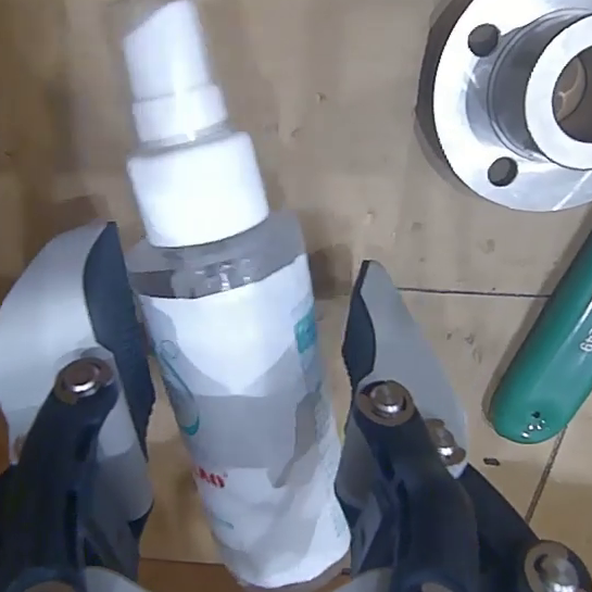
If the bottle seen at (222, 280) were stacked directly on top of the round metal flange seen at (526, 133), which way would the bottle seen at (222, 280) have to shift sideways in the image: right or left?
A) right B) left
A) right
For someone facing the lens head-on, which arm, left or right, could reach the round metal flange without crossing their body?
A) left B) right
A) left
